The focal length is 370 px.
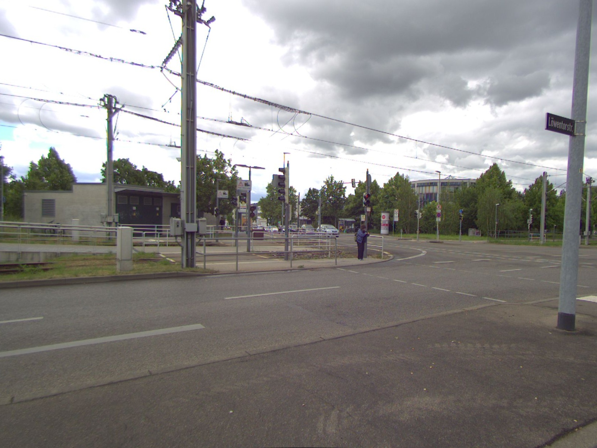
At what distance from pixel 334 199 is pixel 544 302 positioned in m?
71.3

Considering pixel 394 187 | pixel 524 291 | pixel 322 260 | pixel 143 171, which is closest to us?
pixel 524 291

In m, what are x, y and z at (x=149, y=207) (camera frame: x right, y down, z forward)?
(-12.33, -1.35, 30.76)

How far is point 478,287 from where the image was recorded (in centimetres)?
893

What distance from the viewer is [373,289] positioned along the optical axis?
8.30m

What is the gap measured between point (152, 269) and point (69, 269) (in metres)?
2.16

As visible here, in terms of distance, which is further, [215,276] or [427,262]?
[427,262]

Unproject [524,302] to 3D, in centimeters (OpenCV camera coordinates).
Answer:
(420, 140, 674)

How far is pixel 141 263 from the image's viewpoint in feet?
39.8

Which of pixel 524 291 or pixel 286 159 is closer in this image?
pixel 524 291

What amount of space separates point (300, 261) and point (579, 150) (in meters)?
9.77

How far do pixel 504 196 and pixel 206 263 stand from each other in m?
53.4

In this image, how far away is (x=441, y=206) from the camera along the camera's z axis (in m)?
55.7

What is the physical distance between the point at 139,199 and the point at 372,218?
5494 centimetres

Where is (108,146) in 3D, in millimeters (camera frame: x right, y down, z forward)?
(-11317, -4433, 22079)

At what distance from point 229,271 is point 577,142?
862 cm

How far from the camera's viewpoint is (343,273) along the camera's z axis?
1080 cm

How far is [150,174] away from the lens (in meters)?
58.6

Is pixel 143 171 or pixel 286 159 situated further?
pixel 143 171

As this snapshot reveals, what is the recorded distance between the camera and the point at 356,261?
14060 mm

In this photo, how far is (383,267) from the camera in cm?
1253

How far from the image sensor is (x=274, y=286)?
8.43 metres

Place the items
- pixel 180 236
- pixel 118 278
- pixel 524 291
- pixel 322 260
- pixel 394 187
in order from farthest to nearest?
pixel 394 187 > pixel 322 260 > pixel 180 236 > pixel 118 278 > pixel 524 291
